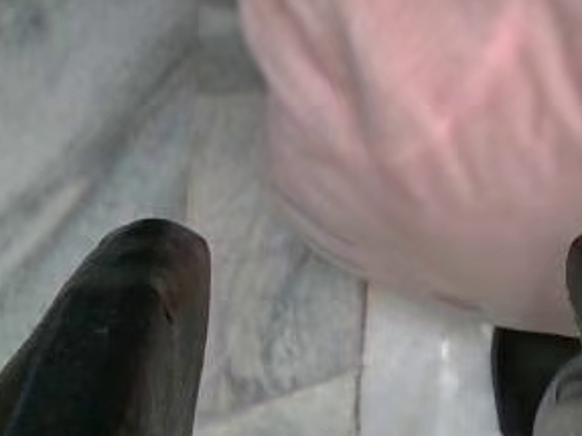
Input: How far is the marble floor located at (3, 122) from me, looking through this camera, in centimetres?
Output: 70.3
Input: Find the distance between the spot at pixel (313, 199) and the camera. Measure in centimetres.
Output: 41.7
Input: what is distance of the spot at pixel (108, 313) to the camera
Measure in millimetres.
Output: 73
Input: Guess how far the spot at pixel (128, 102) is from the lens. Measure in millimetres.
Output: 678
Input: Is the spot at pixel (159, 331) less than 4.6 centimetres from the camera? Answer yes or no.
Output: No.
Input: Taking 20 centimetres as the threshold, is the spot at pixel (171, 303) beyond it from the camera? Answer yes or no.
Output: No.
